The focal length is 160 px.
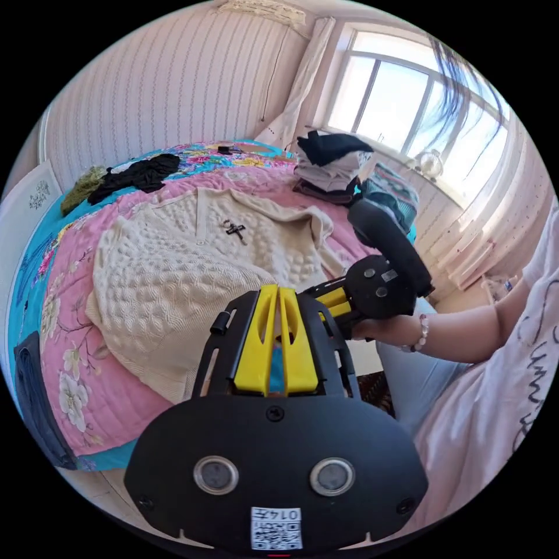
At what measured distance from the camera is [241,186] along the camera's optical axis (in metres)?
0.584

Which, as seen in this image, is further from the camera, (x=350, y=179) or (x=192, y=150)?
(x=192, y=150)

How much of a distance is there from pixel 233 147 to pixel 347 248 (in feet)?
4.551

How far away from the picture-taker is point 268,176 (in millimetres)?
693

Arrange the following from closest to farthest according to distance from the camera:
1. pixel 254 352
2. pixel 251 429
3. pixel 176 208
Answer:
pixel 251 429, pixel 254 352, pixel 176 208

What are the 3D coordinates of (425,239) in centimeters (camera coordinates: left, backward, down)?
(-139.4, -117.2, -44.5)

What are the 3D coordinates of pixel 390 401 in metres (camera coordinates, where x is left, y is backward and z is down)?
(-0.250, -0.267, 0.264)

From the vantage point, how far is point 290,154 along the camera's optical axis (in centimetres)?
101.0

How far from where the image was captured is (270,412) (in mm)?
48

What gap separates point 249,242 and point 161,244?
22.2 centimetres

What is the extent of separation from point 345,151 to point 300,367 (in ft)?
2.297

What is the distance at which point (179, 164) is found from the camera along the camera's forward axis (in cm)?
71.2

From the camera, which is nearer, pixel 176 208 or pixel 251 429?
pixel 251 429

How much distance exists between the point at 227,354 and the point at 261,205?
50.5cm

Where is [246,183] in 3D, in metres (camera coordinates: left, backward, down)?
(0.146, -0.606, -0.434)

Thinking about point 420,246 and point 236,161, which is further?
point 420,246

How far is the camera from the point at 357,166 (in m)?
0.484

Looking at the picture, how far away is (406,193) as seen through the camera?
1.767 ft

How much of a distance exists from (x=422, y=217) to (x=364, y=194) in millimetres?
1140

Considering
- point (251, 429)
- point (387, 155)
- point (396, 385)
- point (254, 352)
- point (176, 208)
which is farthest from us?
point (387, 155)

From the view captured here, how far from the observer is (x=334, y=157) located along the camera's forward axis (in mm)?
485

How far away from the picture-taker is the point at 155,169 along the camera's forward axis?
0.587 meters

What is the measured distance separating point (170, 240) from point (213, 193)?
275mm
